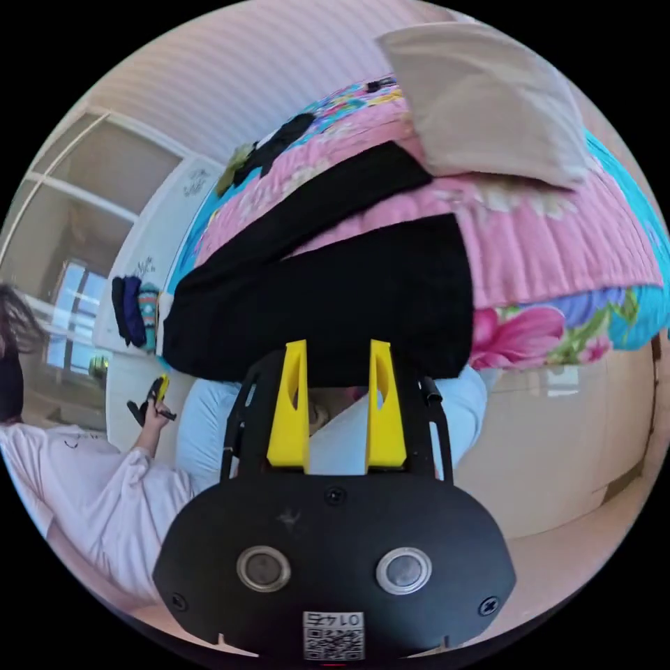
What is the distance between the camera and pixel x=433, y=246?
230 mm.
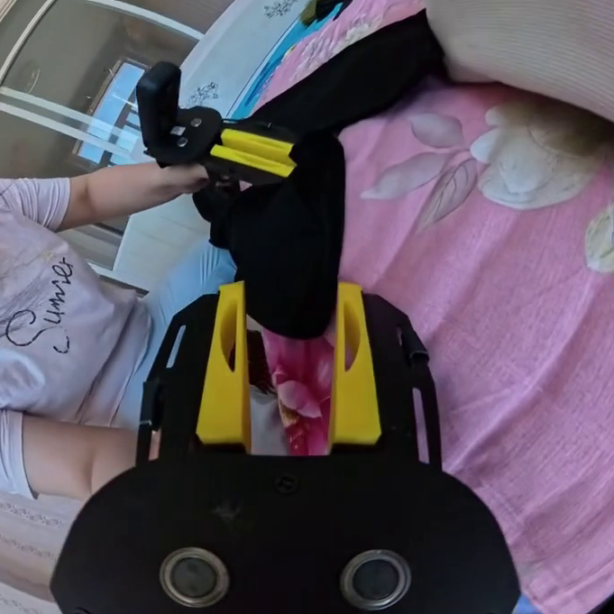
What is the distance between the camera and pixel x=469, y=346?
115 mm.
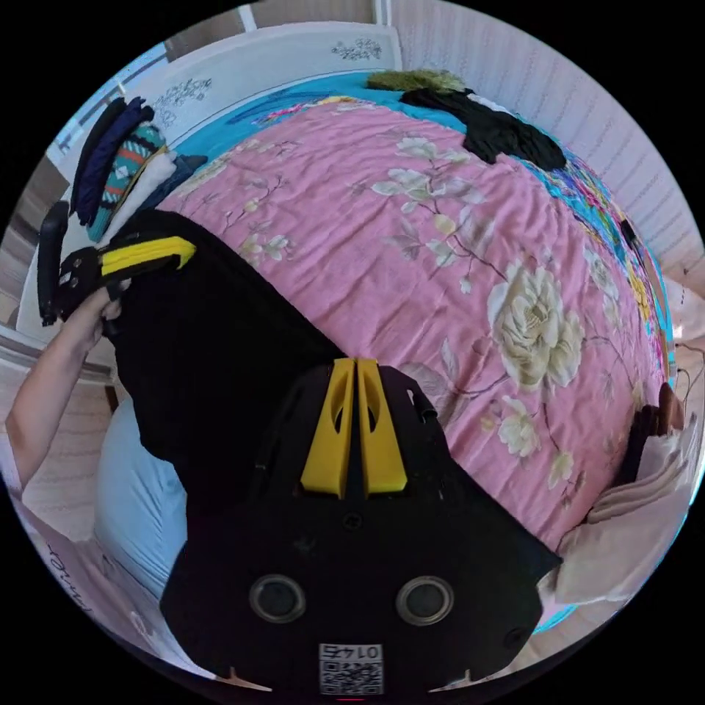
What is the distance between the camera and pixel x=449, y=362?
217 mm.
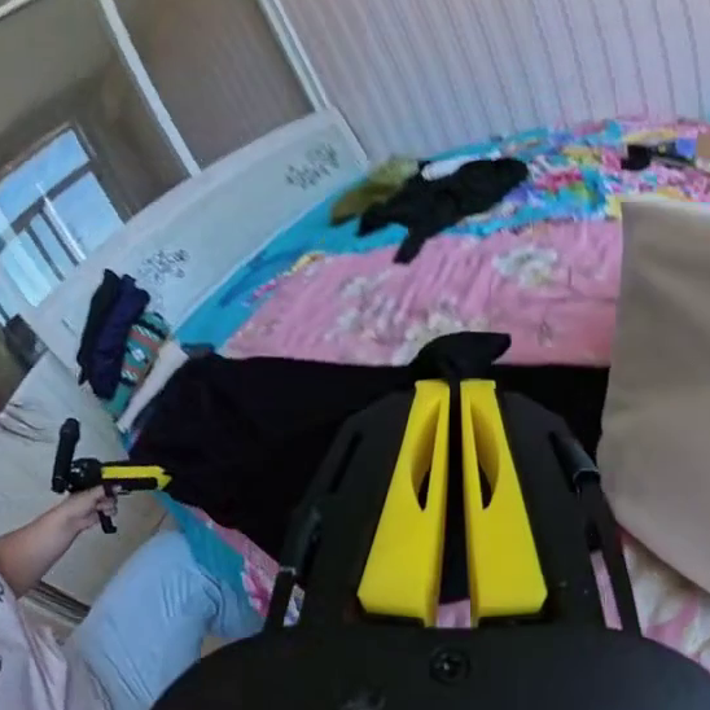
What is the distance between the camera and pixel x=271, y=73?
2091 mm.
